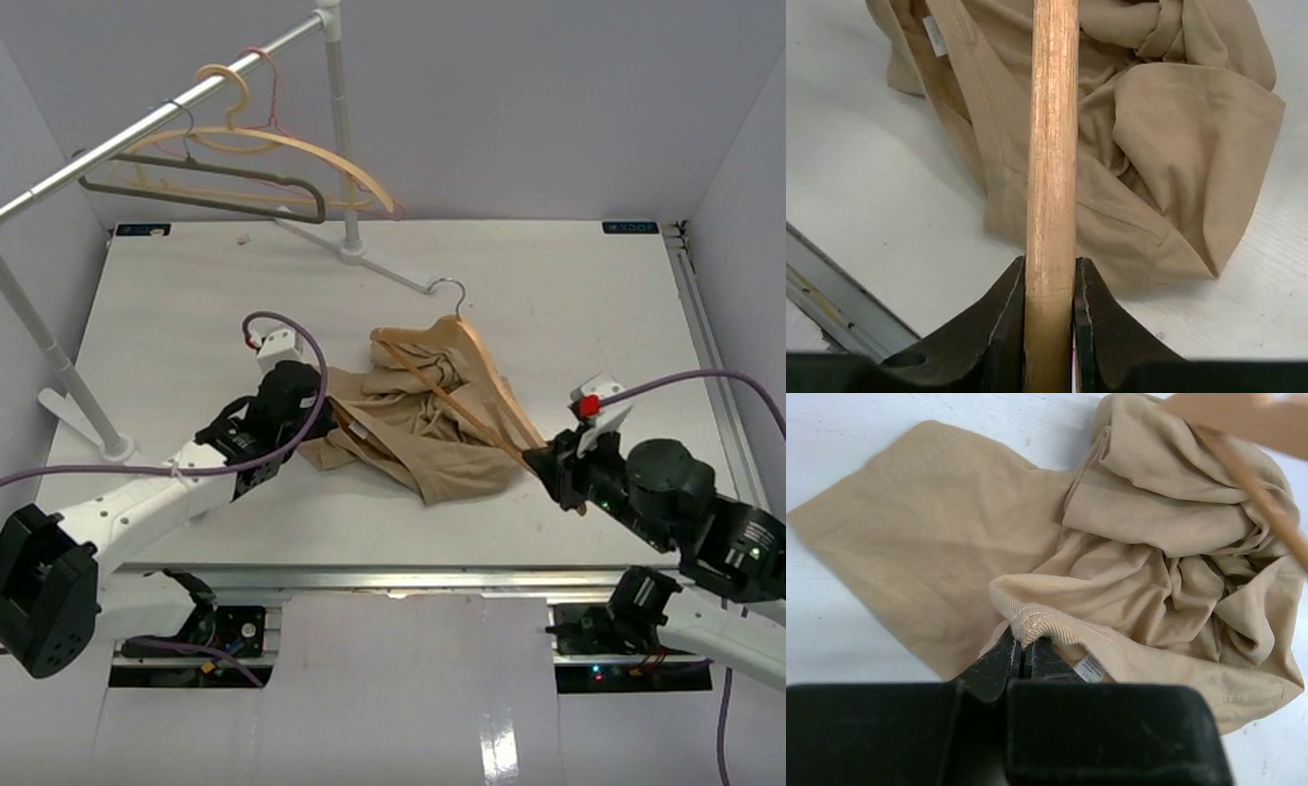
What is the true 3D distance from the spot at pixel (x=1175, y=198) to the spot at pixel (x=1209, y=280)? Measure in cm. Reply in plain English.
Answer: I get 6.9 cm.
Determine whether the spot at pixel (x=1175, y=198) is located at a distance greater than 20 cm from the camera.
Answer: Yes.
Estimate depth: the spot at pixel (x=1058, y=194). Measure in cm. Reply in plain English.
Answer: Approximately 11.3 cm.
what is distance of the spot at pixel (x=1274, y=337) to the camera
Measure in cm. Reply in plain English.
Answer: Somewhere near 34.3 cm.
From the viewpoint of this shot, is the spot at pixel (x=880, y=137) under 20 cm away?
Answer: No.
Estimate how far from the lens the spot at pixel (x=1209, y=280) is. Measure in cm. Reply in plain English.
Answer: Approximately 36.5 cm.
